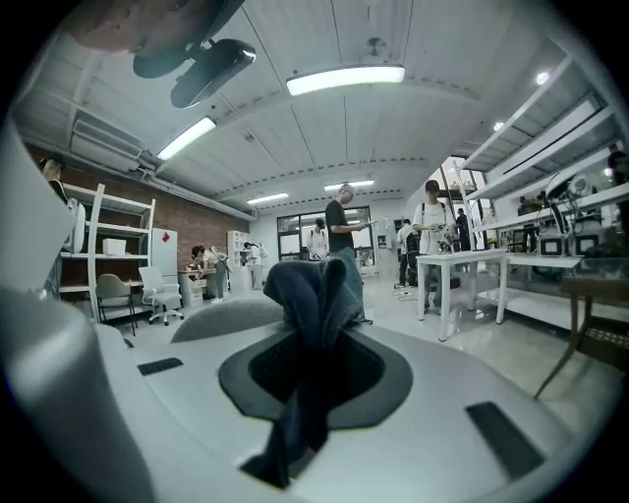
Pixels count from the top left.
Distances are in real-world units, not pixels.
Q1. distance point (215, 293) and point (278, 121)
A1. Roughly 3.73 meters.

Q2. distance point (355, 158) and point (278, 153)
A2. Roughly 1.63 meters.

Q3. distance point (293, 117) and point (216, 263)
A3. Roughly 3.18 meters.

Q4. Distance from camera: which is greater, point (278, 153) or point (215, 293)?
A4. Point (215, 293).

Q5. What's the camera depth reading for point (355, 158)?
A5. Roughly 2.92 meters.

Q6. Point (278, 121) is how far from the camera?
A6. Roughly 1.81 meters.

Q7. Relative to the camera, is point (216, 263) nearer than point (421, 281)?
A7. No.

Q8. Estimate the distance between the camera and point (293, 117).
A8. Roughly 1.77 meters.

